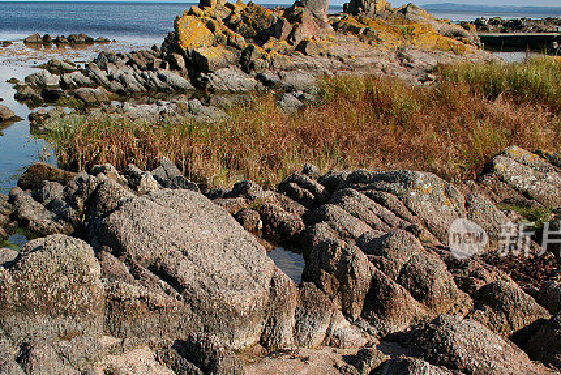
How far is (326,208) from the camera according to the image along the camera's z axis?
748 cm

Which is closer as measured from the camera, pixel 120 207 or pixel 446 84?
pixel 120 207

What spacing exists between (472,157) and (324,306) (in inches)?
221

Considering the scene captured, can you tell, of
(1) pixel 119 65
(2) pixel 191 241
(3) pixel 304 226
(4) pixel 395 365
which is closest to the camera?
(4) pixel 395 365

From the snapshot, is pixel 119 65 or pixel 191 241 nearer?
pixel 191 241

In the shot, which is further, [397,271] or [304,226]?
[304,226]

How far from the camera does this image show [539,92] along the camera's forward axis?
13.1 meters

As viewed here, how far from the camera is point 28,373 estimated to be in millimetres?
4379

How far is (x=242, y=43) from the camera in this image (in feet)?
93.4

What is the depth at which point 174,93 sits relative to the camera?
79.4ft

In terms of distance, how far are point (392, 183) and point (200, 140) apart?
168 inches

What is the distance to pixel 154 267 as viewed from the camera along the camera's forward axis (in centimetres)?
550

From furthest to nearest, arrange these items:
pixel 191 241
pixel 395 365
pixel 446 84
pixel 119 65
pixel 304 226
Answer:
pixel 119 65
pixel 446 84
pixel 304 226
pixel 191 241
pixel 395 365

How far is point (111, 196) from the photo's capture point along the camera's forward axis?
7.49 m

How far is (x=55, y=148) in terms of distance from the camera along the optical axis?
11.9 metres

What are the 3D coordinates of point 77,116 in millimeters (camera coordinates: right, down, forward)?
(-4422, -1537, 13395)

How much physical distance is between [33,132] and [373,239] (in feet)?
39.2

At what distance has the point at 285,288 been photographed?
5491 millimetres

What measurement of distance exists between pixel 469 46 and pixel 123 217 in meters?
30.3

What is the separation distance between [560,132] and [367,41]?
21328 mm

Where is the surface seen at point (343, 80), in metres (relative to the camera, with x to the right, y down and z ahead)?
(1.55, -2.66, 16.21)

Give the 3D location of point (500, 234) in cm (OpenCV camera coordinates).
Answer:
(271, 60, 808)

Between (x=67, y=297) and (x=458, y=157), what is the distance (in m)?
7.36
